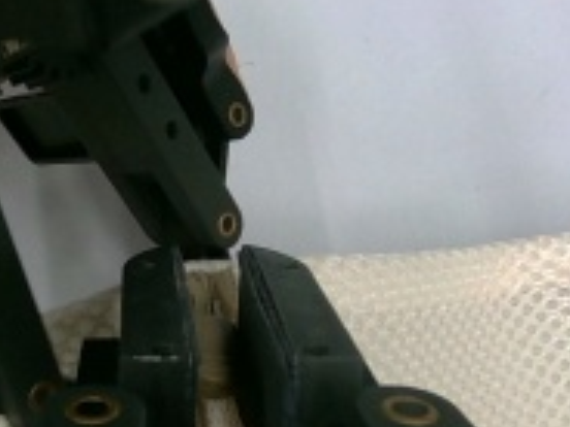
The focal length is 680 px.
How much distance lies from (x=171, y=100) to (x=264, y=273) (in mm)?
36

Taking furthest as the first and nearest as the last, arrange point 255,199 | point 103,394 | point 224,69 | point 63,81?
point 255,199 > point 224,69 > point 63,81 > point 103,394

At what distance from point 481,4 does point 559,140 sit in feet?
0.15

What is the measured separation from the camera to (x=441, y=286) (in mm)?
173

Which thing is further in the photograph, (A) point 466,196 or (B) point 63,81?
(A) point 466,196

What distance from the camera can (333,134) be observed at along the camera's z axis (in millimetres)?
198

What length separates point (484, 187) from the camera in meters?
0.20

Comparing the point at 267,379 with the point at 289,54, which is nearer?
the point at 267,379

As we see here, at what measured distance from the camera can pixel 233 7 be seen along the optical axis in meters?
0.20

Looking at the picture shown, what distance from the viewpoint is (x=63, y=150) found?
0.525ft

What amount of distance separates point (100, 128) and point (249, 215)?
0.230 ft

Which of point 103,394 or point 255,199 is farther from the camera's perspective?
point 255,199

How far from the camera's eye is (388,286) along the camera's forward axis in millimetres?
172

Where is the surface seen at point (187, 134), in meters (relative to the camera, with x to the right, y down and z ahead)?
(-0.019, -0.015, 0.127)

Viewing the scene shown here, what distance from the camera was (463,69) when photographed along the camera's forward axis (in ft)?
0.69

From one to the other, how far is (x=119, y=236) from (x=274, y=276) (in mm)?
79

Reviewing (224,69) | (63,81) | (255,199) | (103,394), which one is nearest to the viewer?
(103,394)

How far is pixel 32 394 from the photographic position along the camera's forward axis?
0.344 feet

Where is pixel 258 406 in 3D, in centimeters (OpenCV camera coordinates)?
(-0.4, 2.9, 10.2)

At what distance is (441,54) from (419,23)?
0.01 meters

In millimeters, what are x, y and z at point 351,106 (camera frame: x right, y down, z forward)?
(18, -30, 201)

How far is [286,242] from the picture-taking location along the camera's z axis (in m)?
0.19
